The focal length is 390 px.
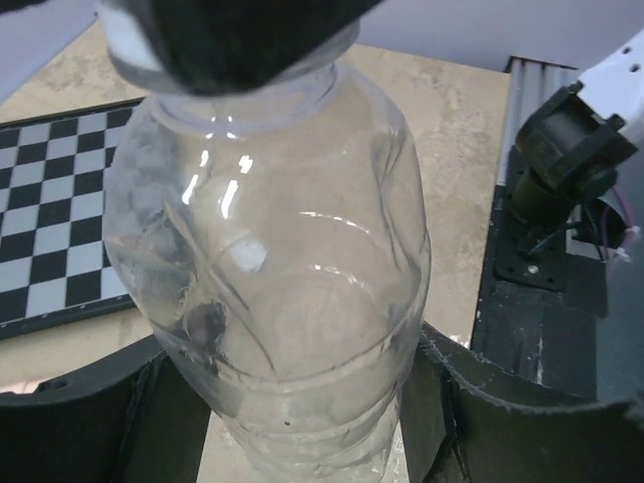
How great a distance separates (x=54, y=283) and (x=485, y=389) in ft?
1.46

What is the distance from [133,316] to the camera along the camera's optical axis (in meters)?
0.40

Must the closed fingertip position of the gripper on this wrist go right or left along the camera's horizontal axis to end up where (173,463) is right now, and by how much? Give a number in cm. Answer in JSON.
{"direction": "left", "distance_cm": 3.1}

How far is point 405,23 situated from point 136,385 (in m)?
0.66

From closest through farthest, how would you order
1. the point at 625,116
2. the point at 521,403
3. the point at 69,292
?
1. the point at 521,403
2. the point at 625,116
3. the point at 69,292

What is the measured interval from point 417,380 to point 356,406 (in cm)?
3.3

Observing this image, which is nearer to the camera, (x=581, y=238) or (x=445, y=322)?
(x=445, y=322)

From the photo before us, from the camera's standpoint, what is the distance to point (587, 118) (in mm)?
326

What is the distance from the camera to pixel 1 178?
46.6cm

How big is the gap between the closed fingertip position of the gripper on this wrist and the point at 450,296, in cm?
29.2

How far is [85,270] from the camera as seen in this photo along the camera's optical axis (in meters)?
0.40

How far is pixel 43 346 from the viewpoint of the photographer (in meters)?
0.38

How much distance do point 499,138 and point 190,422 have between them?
1.740 ft

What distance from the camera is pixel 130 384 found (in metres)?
0.08

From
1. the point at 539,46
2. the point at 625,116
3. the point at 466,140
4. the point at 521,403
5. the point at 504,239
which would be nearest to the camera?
the point at 521,403

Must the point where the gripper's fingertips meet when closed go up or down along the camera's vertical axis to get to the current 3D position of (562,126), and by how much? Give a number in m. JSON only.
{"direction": "up", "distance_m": 0.127}

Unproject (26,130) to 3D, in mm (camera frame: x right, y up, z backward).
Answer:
(-396, 150, -509)

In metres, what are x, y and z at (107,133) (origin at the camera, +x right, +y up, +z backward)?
(-0.287, 0.144, -0.504)

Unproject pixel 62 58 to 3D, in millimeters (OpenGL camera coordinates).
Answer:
(-428, 300, -626)

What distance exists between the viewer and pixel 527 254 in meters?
0.41

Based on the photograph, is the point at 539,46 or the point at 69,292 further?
the point at 539,46

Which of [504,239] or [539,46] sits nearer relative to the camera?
[504,239]

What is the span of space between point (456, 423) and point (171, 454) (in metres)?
0.07

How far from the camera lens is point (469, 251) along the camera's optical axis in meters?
0.43

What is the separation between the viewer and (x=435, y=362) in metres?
0.09

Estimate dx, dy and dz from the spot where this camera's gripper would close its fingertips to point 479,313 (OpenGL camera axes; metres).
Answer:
(0.160, -0.045, -0.245)

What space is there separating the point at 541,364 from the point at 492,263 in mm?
111
